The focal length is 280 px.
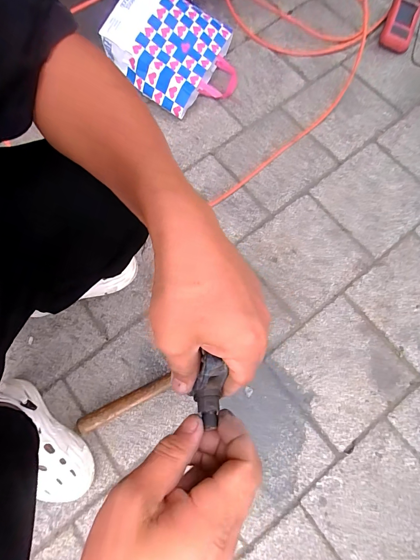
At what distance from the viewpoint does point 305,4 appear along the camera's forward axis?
0.947 m

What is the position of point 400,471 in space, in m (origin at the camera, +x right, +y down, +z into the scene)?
(0.388, 0.391, 0.572)

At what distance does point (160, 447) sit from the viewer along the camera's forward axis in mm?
211

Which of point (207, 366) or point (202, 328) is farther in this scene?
point (207, 366)

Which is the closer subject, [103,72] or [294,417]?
[103,72]

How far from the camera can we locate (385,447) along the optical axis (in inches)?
23.03

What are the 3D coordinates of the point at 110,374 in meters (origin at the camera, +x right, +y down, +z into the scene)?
(-0.224, 0.213, 0.655)

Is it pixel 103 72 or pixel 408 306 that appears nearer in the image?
pixel 103 72

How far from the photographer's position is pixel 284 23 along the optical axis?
0.875 metres

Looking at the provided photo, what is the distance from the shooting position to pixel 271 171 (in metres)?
0.761

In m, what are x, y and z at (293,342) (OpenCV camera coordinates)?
(0.193, 0.144, 0.650)

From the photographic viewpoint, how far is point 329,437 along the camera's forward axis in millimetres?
597

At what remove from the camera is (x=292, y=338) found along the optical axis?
0.652 meters

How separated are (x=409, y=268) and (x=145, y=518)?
0.752m

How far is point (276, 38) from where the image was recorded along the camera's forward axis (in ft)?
2.941

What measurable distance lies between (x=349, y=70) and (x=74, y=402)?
45.96 inches

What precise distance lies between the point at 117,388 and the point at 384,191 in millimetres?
829

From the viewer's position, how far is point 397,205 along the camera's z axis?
721mm

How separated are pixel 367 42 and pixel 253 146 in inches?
21.53

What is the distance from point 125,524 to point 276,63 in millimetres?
1105

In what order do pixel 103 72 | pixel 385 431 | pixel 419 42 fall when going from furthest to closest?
pixel 419 42 → pixel 385 431 → pixel 103 72

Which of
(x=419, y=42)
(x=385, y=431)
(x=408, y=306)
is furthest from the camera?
(x=419, y=42)

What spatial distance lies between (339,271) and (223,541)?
626mm
